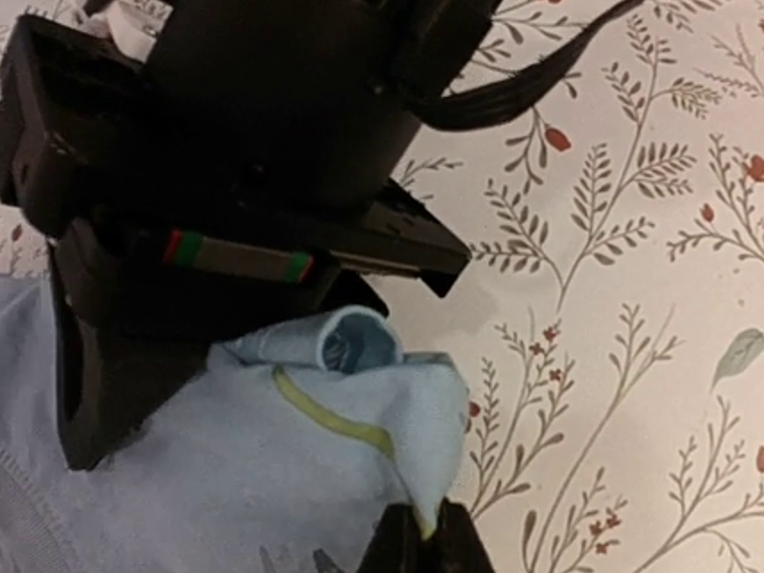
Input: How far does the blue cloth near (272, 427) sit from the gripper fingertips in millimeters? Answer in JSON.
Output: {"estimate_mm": 39}
